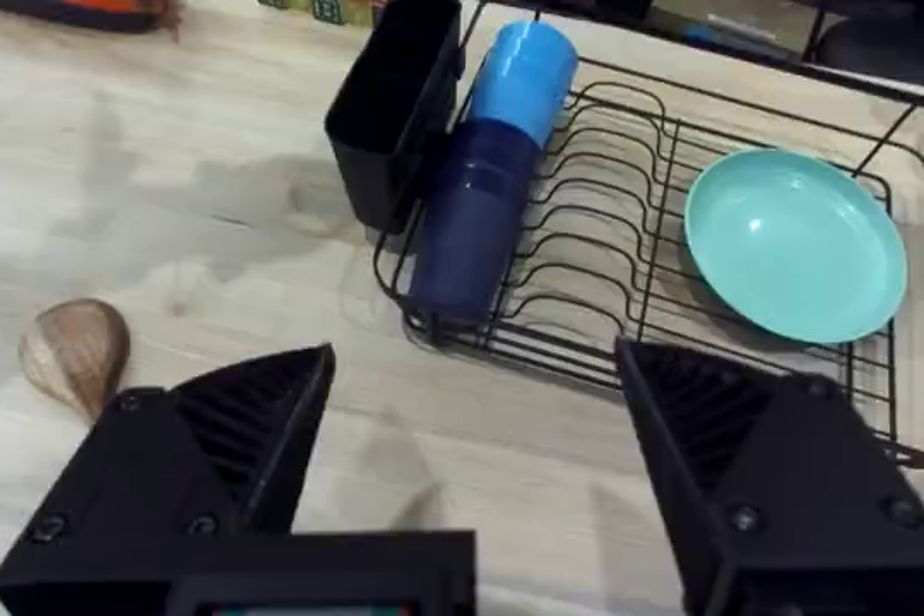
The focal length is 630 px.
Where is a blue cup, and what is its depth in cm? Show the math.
Location: (529, 69)
Edges: (484, 61), (566, 95)
Size in pixels = √((566 - 484)² + (95 - 61)²) = 89 px
Physical size ≈ 7.0 cm
Distance = focal length × physical size / size in pixels = 630 × 7.0 / 89 = 49.6 cm
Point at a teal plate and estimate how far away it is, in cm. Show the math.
Location: (794, 242)
Edges: (690, 193), (900, 298)
Size in pixels = √((900 - 690)² + (298 - 193)²) = 235 px
Physical size ≈ 17.4 cm
Distance = focal length × physical size / size in pixels = 630 × 17.4 / 235 = 46.6 cm
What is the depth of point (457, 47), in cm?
46.8
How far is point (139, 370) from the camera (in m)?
0.449
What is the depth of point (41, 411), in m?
0.433
